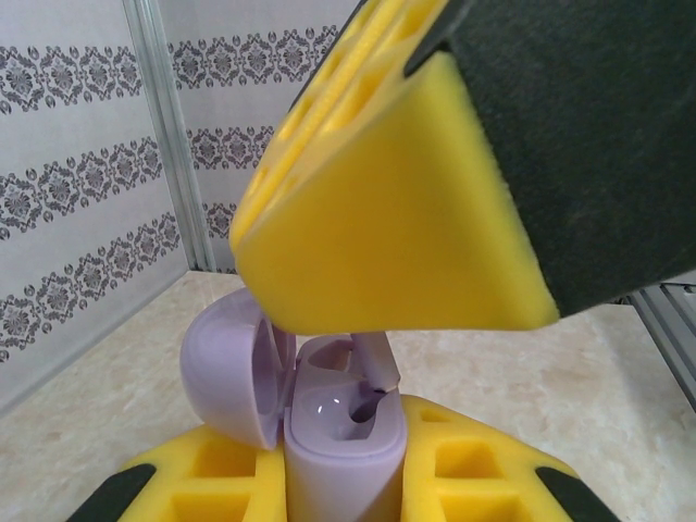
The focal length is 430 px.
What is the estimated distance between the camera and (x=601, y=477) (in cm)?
35.3

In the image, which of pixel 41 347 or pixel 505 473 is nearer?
pixel 505 473

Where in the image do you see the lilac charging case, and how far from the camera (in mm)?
(343, 457), 68 mm

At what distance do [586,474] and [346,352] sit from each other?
36.5 cm

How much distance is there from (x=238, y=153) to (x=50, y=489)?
1.737 ft

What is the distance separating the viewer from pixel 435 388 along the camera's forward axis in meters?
0.462

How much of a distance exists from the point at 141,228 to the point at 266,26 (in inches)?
14.75

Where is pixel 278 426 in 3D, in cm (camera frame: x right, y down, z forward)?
(-1.1, 2.9, 7.6)

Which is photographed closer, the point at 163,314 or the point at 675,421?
the point at 675,421

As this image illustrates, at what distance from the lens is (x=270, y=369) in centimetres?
8.1

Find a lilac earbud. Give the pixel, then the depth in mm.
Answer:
(375,363), 82 mm

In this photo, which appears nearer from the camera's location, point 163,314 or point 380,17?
point 380,17

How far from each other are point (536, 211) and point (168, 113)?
0.773 metres

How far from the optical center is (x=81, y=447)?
16.69 inches

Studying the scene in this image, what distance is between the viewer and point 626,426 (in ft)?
1.301

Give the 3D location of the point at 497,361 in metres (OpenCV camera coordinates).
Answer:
(0.182, 0.113, 0.496)

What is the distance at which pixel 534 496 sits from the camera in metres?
0.062

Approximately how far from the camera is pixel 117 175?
652 mm

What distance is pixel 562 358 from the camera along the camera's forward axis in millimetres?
491
